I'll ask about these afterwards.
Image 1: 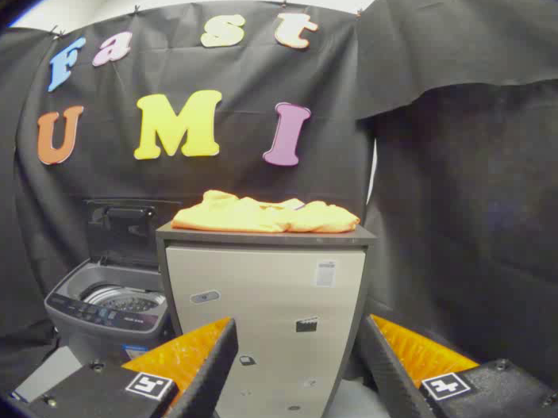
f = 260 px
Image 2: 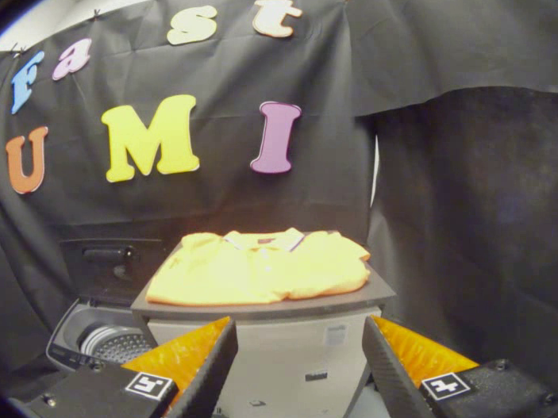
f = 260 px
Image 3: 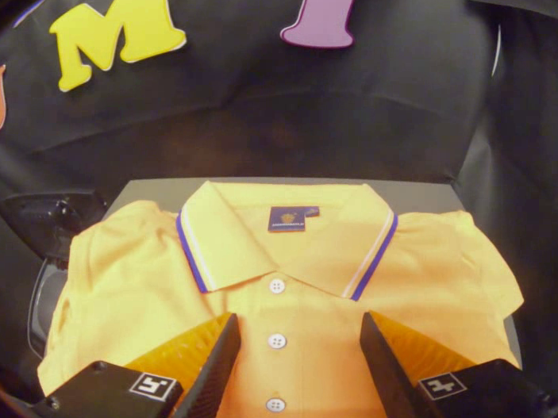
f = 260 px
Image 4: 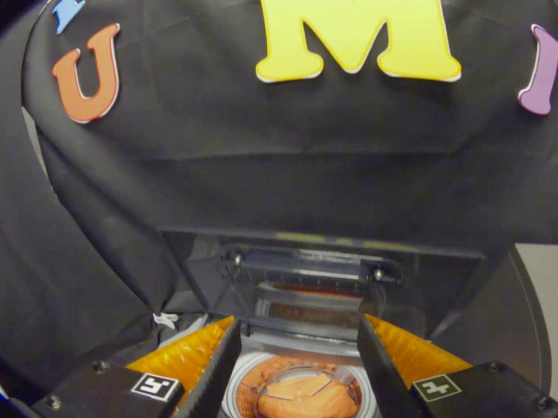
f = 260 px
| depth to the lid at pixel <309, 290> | 28 cm |
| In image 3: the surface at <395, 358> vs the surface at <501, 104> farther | the surface at <501, 104> |
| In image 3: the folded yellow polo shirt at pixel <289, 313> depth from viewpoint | 12 cm |
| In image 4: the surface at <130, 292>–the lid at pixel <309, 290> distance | 100 cm |
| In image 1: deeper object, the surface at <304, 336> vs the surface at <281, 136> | the surface at <281, 136> |
